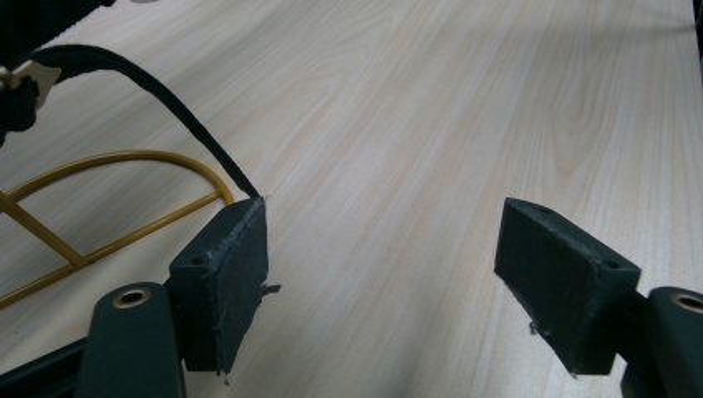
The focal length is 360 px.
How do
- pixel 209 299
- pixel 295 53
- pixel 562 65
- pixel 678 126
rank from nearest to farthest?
pixel 209 299 → pixel 678 126 → pixel 562 65 → pixel 295 53

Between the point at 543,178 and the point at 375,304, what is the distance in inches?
4.65

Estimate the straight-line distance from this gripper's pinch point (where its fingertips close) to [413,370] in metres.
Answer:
0.067

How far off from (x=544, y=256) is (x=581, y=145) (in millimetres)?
165

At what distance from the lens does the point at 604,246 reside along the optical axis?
2.95 inches

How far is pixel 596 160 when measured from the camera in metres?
0.204

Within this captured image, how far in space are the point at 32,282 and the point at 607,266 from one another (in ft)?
0.751

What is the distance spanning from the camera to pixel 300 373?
0.464 feet

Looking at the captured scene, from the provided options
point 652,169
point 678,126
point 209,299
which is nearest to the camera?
point 209,299

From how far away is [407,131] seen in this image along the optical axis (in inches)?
8.99

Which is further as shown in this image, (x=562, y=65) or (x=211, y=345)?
(x=562, y=65)

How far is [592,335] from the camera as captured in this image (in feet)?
0.234

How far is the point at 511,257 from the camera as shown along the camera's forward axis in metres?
0.097

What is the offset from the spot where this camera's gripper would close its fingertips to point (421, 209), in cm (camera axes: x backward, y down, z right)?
(-7.5, -0.2, 2.7)

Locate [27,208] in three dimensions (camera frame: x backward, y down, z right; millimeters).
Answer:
(-205, 5, -186)

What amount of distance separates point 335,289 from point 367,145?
0.096 m

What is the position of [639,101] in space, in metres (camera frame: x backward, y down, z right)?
(-0.234, -0.064, 0.189)

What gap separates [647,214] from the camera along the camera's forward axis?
0.587 feet

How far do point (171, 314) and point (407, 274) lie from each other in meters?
0.119

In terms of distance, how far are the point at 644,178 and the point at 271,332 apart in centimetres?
20.9

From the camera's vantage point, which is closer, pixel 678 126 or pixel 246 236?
pixel 246 236

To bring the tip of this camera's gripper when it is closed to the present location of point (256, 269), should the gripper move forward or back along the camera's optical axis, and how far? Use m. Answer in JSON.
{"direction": "back", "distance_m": 0.020}

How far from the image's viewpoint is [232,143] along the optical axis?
0.231 m

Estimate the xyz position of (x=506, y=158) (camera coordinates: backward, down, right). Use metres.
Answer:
(-0.209, -0.024, 0.090)

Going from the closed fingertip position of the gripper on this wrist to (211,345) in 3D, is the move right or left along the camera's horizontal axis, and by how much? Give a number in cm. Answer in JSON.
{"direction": "left", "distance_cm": 3.7}

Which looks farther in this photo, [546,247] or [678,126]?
[678,126]

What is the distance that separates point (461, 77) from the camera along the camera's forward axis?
26.3 centimetres
